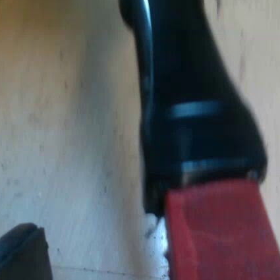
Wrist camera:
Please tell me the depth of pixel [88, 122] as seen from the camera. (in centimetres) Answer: 27.3 cm
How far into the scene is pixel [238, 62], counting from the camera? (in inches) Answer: 11.5 in
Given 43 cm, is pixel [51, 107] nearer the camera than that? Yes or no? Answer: yes
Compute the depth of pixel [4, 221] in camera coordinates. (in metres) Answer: 0.247 m
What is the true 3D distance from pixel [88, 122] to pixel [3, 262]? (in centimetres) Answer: 18.5 cm
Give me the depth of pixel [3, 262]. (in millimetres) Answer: 92 mm
